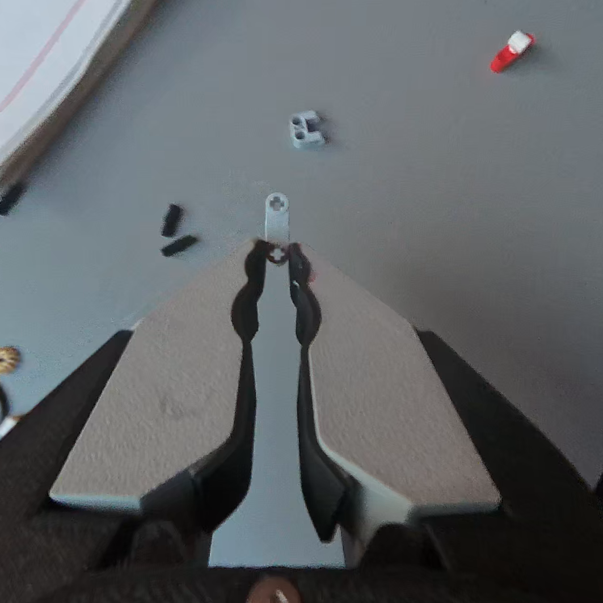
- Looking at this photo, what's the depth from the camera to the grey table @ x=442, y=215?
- About 9.0 inches
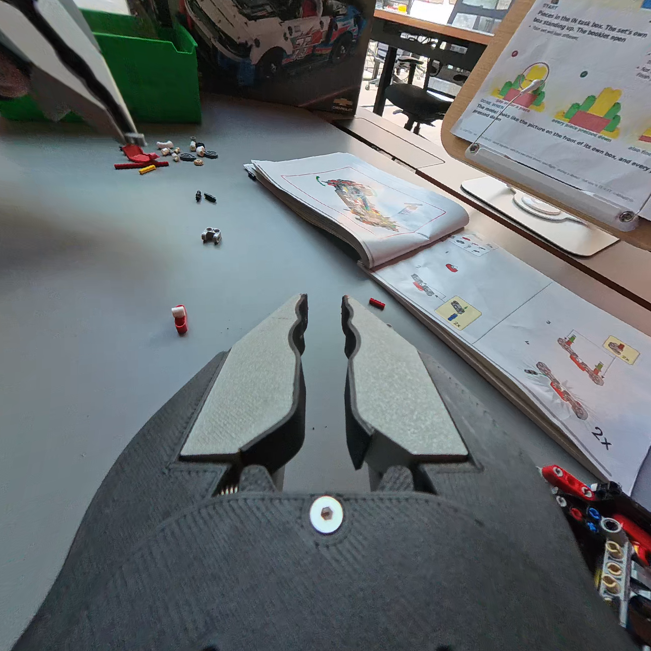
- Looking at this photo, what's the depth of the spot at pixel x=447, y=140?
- About 16.1 inches
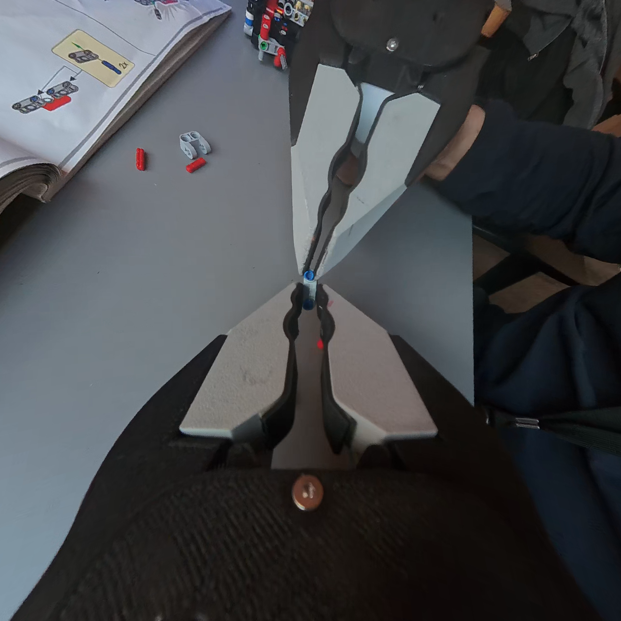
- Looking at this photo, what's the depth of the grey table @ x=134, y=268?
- About 5.9 inches
